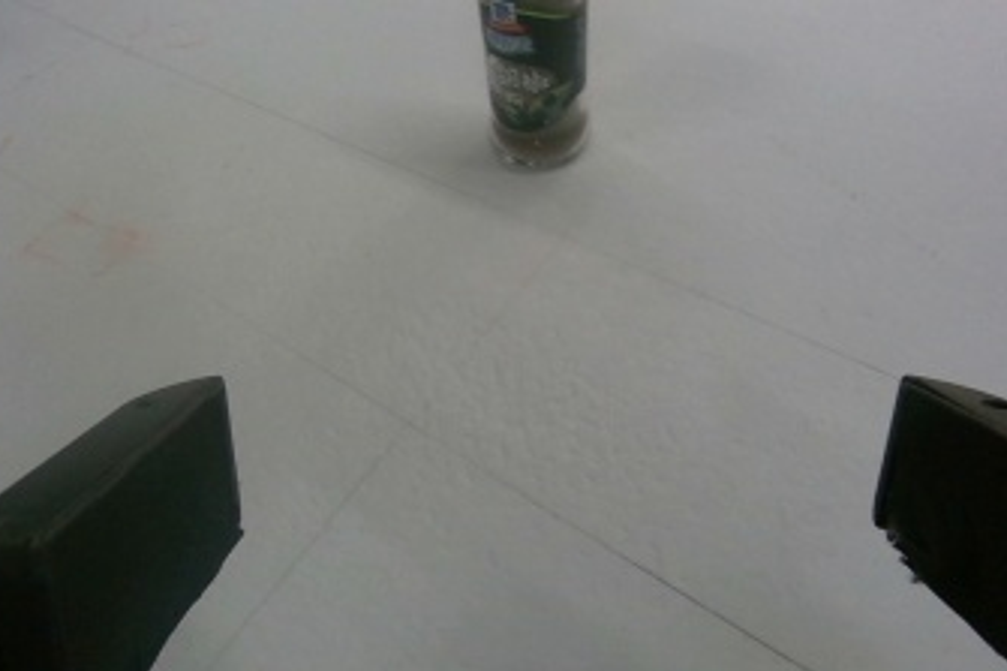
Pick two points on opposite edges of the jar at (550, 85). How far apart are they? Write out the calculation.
True size ≈ 3.5 cm
Endpoints: (488, 85), (584, 85)
Apparent size = 584 - 488 = 96 px
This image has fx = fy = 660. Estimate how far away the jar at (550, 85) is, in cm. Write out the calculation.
Distance = focal length * true size / apparent size = 660 * 3.5 / 96 = 24.1 cm
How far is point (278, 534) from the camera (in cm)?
19.2
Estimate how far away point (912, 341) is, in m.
0.205
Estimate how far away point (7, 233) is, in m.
0.276
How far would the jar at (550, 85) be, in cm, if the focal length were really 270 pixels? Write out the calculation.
Distance = focal length * true size / apparent size = 270 * 3.5 / 96 = 9.8 cm
